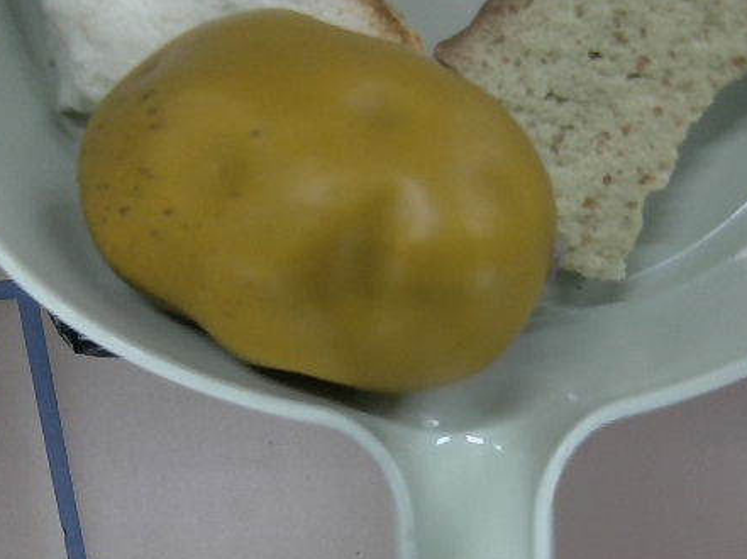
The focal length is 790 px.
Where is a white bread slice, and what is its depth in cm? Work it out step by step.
Location: (605, 61)
Edge pixels: (485, 6), (684, 137)
Size in the image = sqrt((684 - 485)**2 + (137 - 6)**2) = 238 px
Real size ~ 5.9 cm
Depth = focal length * real size / size in the image = 790 * 5.9 / 238 = 19.6 cm
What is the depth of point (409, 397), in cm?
17.1
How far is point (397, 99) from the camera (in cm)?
15.0
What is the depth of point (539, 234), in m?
0.16
